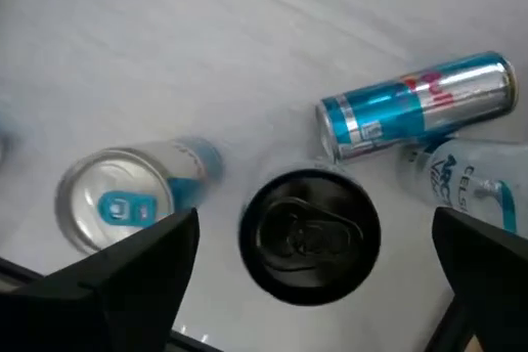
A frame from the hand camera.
Q1. If a gripper meant to grasp the rightmost of the upright dark-topped can at (312, 232) or the silver-topped upright can at (116, 205) in the image slipped onto the other one, which did it end up grasping?
A1. The silver-topped upright can

Q2. If the upright dark-topped can at (312, 232) slid steadily rightward across the picture while the silver-topped upright can at (116, 205) stayed put, would their side-to-side gap shrink at first?
A2. No

